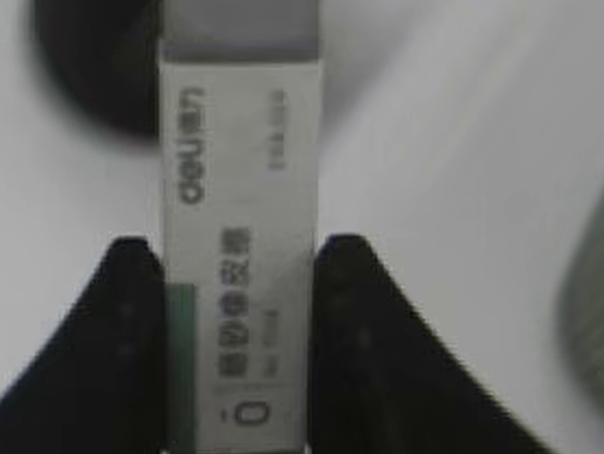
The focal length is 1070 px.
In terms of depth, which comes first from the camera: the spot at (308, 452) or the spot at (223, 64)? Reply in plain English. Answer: The spot at (223, 64) is nearer the lens.
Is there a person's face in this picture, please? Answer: No, there isn't.
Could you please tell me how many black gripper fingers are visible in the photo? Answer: Two black gripper fingers are visible.
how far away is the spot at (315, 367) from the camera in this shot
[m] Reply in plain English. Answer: It's roughly 0.115 metres from the lens.
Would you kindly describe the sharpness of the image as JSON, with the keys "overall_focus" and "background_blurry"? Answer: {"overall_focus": "soft", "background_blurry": true}
